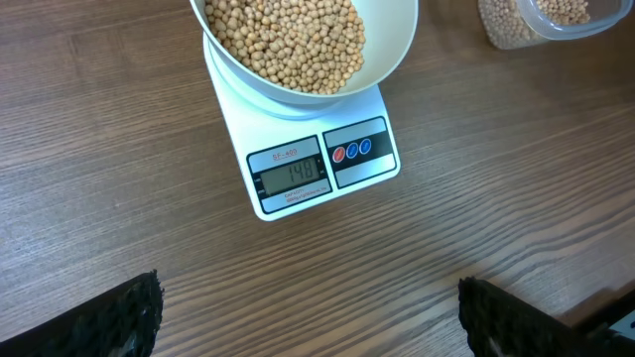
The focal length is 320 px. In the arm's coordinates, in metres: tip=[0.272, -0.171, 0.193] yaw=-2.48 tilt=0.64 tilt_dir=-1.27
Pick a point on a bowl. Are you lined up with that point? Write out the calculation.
Bowl: at (389, 16)
Spot straight below the gripper: (259, 245)
Error right in the picture ≈ 0.094 m
Error up in the picture ≈ 0.193 m
Picture right, in the arm's axes = (cos(yaw), sin(yaw)) = (cos(-2.48), sin(-2.48)) = (-0.789, -0.614)
Picture up, in the arm's axes = (-sin(yaw), cos(yaw)) = (0.614, -0.789)
Move = error right × picture right + error up × picture up = 0.094 × (-0.789, -0.614) + 0.193 × (0.614, -0.789) = (0.044, -0.210) m
Target = tip + move = (0.272, -0.171) + (0.044, -0.210) = (0.316, -0.381) m
Distance to move = √(0.044² + (-0.210)²) = 0.215 m
Lined up (within 0.02 m)? 0.215 ≥ 0.02, so no
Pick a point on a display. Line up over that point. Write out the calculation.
Display: at (285, 178)
Spot straight below the gripper: (259, 245)
Error right in the picture ≈ 0.020 m
Error up in the picture ≈ 0.061 m
Picture right, in the arm's axes = (cos(yaw), sin(yaw)) = (cos(-2.48), sin(-2.48)) = (-0.789, -0.614)
Picture up, in the arm's axes = (-sin(yaw), cos(yaw)) = (0.614, -0.789)
Move = error right × picture right + error up × picture up = 0.020 × (-0.789, -0.614) + 0.061 × (0.614, -0.789) = (0.022, -0.060) m
Target = tip + move = (0.272, -0.171) + (0.022, -0.060) = (0.294, -0.231) m
Distance to move = √(0.022² + (-0.060)²) = 0.064 m
Already lined up (within 0.02 m)? 0.064 ≥ 0.02, so no
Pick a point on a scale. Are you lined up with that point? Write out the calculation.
Scale: at (316, 150)
Spot straight below the gripper: (259, 245)
Error right in the picture ≈ 0.048 m
Error up in the picture ≈ 0.087 m
Picture right, in the arm's axes = (cos(yaw), sin(yaw)) = (cos(-2.48), sin(-2.48)) = (-0.789, -0.614)
Picture up, in the arm's axes = (-sin(yaw), cos(yaw)) = (0.614, -0.789)
Move = error right × picture right + error up × picture up = 0.048 × (-0.789, -0.614) + 0.087 × (0.614, -0.789) = (0.016, -0.098) m
Target = tip + move = (0.272, -0.171) + (0.016, -0.098) = (0.288, -0.269) m
Distance to move = √(0.016² + (-0.098)²) = 0.099 m
Lined up (within 0.02 m)? 0.099 ≥ 0.02, so no
